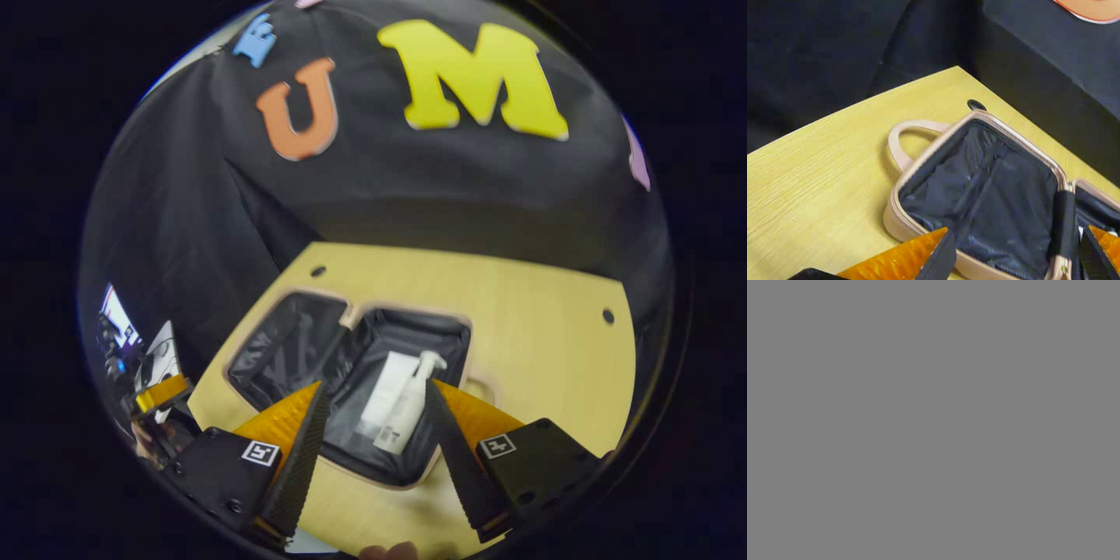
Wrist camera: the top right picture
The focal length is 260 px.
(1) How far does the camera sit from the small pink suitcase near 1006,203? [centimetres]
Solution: ~28.5 cm
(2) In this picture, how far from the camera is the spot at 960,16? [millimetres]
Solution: ~564 mm
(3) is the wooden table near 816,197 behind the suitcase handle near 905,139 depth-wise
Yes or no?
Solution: no
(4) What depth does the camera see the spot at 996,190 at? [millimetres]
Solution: ~296 mm
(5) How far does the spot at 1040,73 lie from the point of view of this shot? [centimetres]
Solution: ~54.8 cm
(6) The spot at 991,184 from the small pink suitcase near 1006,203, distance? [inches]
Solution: ~1.3 in
